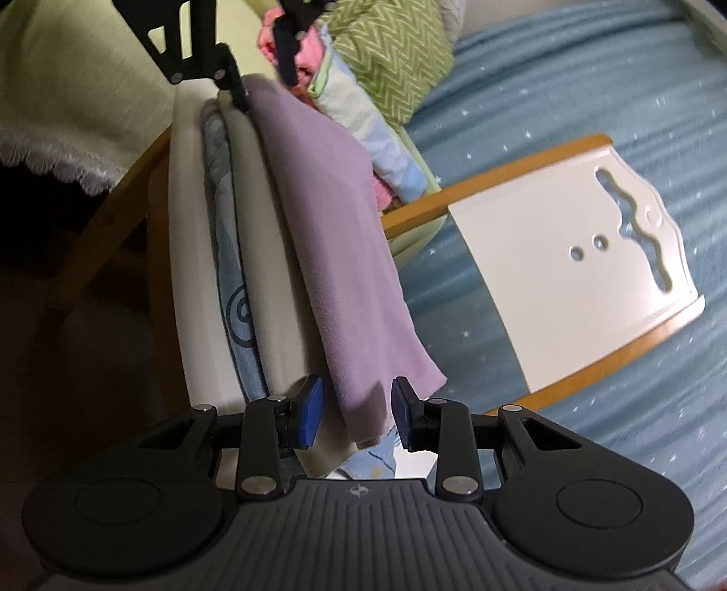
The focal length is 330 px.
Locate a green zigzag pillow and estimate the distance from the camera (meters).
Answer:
[390,54], 0.631 meters

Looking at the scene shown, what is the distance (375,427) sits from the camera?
0.151m

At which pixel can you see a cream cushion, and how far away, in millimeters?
(267, 291), 151 millimeters

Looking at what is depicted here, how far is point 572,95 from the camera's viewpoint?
83.7 cm

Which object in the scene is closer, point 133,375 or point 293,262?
point 293,262

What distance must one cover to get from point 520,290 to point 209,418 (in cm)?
48.4

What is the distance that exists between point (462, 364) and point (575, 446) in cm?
89.2

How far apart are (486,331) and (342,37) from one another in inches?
32.93

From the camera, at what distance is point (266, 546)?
0.041 meters

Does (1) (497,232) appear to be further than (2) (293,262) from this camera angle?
Yes

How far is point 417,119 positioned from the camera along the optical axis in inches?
42.53

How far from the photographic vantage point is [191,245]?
153 millimetres

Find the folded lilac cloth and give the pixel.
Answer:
(336, 218)

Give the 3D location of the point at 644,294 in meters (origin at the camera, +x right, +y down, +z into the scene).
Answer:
(0.444, -0.022, 0.385)

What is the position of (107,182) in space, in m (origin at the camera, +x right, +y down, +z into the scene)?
(-0.386, -0.193, 0.387)

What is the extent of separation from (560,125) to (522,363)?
92.5cm

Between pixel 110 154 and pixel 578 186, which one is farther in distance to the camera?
pixel 578 186

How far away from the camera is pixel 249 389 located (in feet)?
0.474

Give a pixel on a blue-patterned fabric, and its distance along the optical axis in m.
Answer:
[228, 273], 0.155 m

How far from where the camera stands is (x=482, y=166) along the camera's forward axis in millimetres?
998

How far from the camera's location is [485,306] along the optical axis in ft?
3.006
